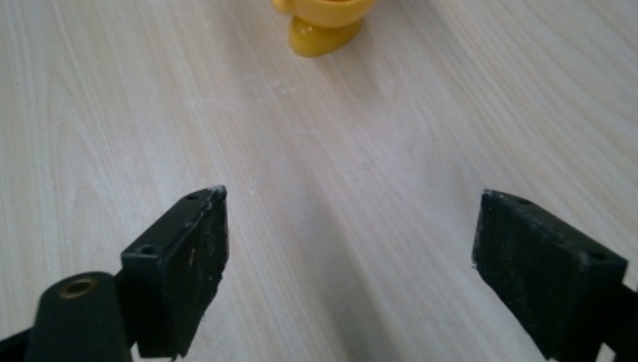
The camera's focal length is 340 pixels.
What's the camera depth reading for the spot at pixel column 261, row 36 in cm? No need to be exact. Answer in JSON.

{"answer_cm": 22}

What's the camera depth reading for the spot at pixel column 147, row 164 in cm? No need to be exact. Answer in JSON.

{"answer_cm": 19}

What's the camera depth reading for the spot at pixel column 470, row 305 in cm? No need to be exact. Answer in JSON.

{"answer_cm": 17}

What's the camera depth reading for the spot at pixel column 272, row 233 in cm? No need to be exact. Answer in JSON.

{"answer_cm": 18}

What's the camera depth reading for the spot at pixel column 454, row 298 in cm? No need to be exact. Answer in JSON.

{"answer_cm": 17}

What's the camera depth reading for the spot at pixel column 134, row 66 in cm? No need to be exact. Answer in JSON.

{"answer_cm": 21}

